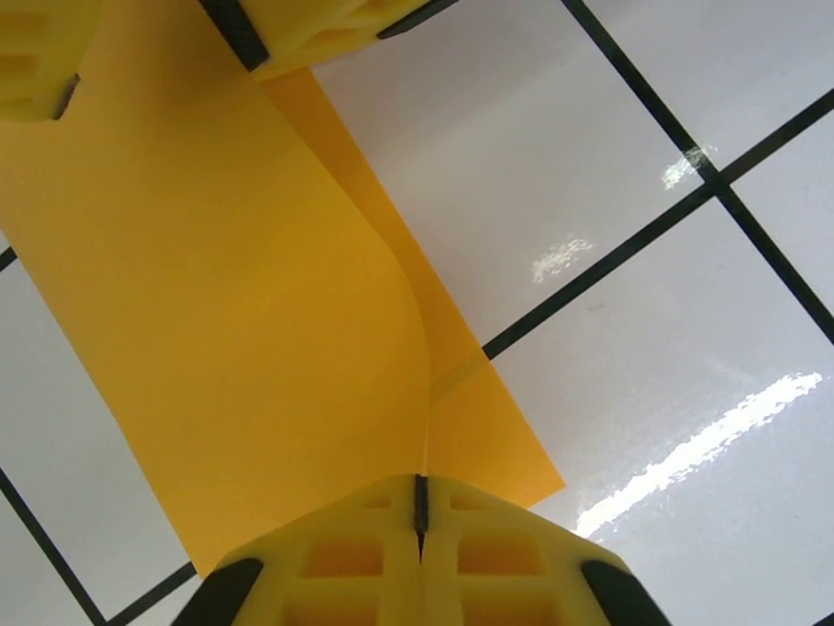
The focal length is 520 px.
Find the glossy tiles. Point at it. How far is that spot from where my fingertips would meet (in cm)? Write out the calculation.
Where the fingertips would meet: at (422, 503), depth ≈ 9.4 cm
Glossy tiles: at (652, 196), depth ≈ 12.4 cm
Ahead = object depth - fingertip depth = 12.4 - 9.4 = 3.0 cm
Right of the fingertips ≈ 5.6 cm
Down from the fingertips ≈ -6.3 cm
Straight-line distance = √(ahead² + right² + down²) = √(3.0² + 5.6² + (-6.3)²) = 8.9 cm
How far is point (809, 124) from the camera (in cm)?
12.0
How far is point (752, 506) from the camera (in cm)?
12.3
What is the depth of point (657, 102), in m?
0.12
